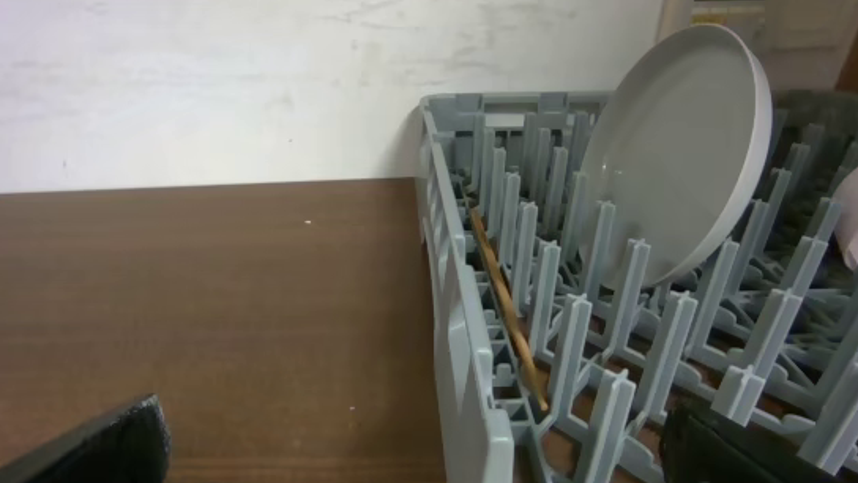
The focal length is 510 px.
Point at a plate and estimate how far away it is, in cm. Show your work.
Location: (683, 131)
Endpoints: (610, 288), (736, 35)
Span in the image = sqrt((736 - 610)^2 + (288 - 35)^2) = 283 px
Physical span: about 18.2 cm
Distance from the camera = focal length * physical span / span in the image = 510 * 18.2 / 283 = 32.8 cm
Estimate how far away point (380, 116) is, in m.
0.586
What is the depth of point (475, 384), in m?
0.203
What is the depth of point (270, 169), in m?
0.610
